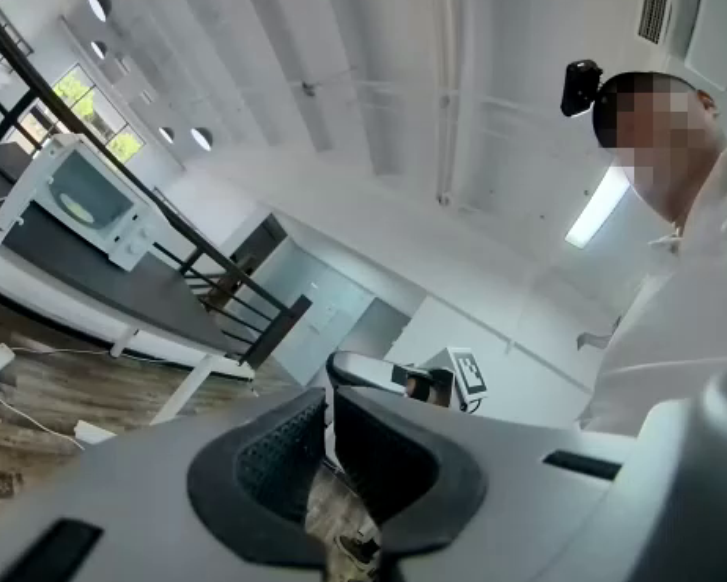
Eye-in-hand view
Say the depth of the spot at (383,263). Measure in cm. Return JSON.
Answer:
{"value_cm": 301.8}
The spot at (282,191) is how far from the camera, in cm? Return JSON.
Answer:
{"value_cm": 383.8}
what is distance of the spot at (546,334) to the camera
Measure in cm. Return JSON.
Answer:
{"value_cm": 238.8}
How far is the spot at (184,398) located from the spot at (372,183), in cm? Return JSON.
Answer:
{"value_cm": 366.0}
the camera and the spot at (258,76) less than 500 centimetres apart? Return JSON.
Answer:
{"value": true}
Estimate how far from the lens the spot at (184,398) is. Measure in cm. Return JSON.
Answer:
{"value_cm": 91.3}
